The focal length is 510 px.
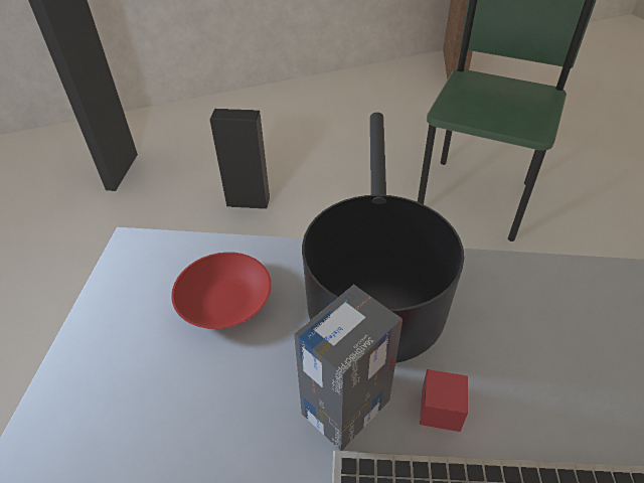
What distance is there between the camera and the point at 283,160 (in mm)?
2430

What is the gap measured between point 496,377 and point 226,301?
370mm

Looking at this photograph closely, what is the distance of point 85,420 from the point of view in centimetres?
60.6

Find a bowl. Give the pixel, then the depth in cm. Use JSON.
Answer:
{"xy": [221, 290], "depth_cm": 73.7}

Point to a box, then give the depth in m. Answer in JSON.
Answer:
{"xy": [346, 364], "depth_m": 0.465}

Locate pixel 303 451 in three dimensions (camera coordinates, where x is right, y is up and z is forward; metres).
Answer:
(-0.021, -0.235, 0.576)

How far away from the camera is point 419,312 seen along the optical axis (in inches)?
22.88

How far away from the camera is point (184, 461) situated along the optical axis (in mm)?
570

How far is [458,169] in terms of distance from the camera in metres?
2.36

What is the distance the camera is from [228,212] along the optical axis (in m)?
2.17

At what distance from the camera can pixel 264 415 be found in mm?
607

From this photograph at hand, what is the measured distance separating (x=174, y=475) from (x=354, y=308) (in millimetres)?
274

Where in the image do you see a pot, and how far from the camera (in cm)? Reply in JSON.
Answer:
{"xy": [385, 256], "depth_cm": 77.9}

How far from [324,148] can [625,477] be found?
6.895ft

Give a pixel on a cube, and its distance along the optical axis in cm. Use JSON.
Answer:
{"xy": [444, 400], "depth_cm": 56.6}

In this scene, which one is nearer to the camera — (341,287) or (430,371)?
(430,371)

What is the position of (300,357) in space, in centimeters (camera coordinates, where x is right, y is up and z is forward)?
(-2.2, -11.6, 51.1)

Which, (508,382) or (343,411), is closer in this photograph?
(343,411)

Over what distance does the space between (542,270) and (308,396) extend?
41.6cm

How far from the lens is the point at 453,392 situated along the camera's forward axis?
573mm

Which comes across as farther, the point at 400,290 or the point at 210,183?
the point at 210,183
